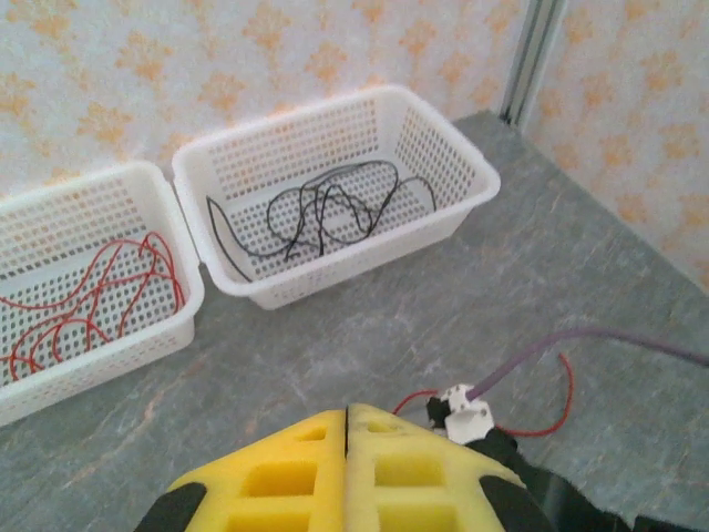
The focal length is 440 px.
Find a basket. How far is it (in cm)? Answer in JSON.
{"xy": [239, 166], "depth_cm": 60.8}
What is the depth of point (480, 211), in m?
0.625
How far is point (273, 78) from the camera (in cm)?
56.0
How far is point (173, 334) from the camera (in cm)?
44.6
